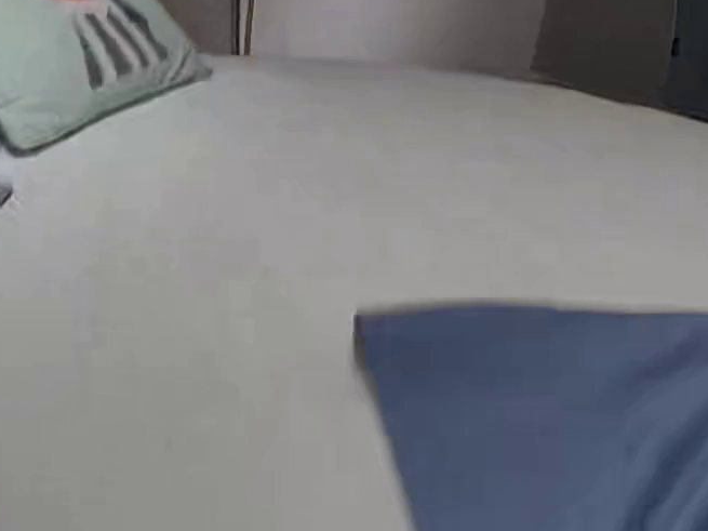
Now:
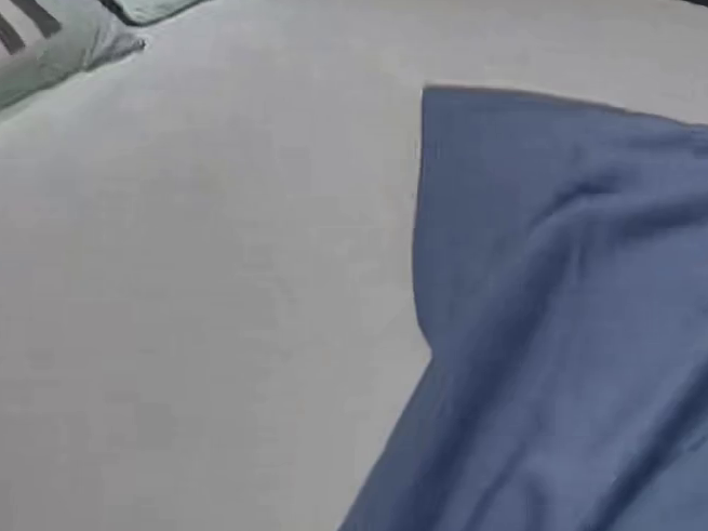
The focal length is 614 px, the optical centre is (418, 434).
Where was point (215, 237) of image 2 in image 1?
out of view
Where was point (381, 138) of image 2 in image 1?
[251, 511]
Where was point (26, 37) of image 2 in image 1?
out of view
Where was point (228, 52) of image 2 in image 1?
[95, 229]
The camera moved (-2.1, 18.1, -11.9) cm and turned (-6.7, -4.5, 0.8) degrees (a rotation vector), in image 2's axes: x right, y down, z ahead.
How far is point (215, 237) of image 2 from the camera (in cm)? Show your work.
Match in image 1: out of view, so can't triangulate
Depth: about 26.6 cm
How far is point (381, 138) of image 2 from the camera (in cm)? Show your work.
Match in image 1: (251, 511)
Lens distortion: too large to triangulate
Depth: about 34.3 cm
